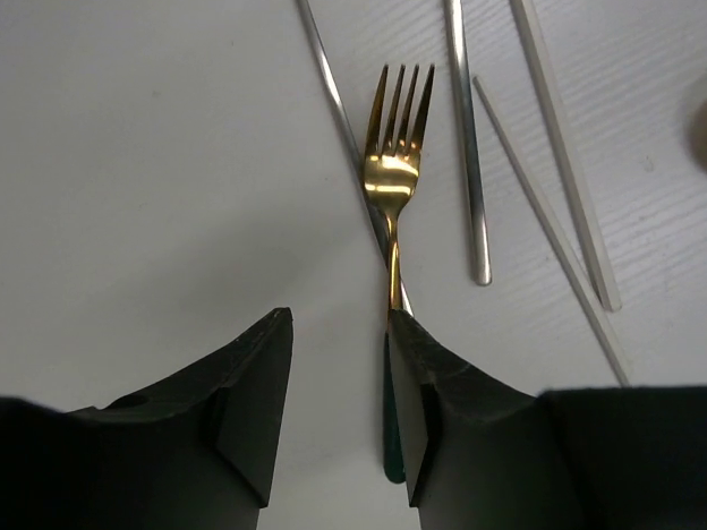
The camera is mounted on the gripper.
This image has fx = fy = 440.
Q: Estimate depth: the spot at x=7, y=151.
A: The depth is 7.5 inches.
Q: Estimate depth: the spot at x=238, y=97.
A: The depth is 7.1 inches.
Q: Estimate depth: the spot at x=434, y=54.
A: The depth is 6.9 inches.
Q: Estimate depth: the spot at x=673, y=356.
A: The depth is 8.1 inches.
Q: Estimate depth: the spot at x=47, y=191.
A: The depth is 7.6 inches.
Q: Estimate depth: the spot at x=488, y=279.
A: The depth is 7.8 inches.
